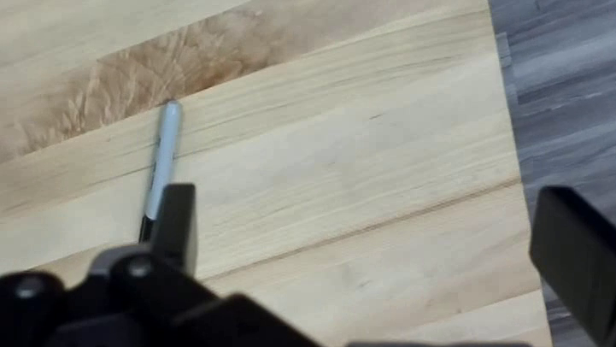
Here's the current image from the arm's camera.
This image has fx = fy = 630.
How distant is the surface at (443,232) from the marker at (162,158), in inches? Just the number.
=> 8.4
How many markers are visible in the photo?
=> There is one marker visible.
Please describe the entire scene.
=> A pale wooden surface with visible grain fills most of the view, and a slim grey and black marker rests on its left side. Dark, blurred gripper parts appear at the lower left and at the right edge. Beyond the right edge of the wooden surface, a grey, streaked surface resembling wood planks can be seen.
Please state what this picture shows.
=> The picture shows a marker with a grey barrel and a black end lying on a pale wooden surface, with black gripper parts in the foreground.
